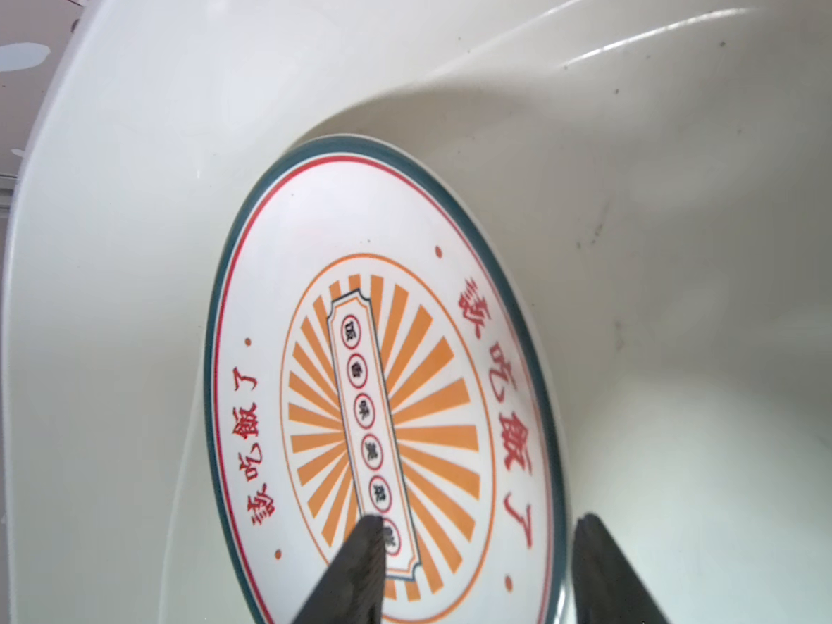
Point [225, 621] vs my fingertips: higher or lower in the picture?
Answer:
lower
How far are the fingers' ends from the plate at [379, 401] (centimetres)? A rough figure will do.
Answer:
7 cm
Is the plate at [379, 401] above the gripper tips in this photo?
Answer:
yes
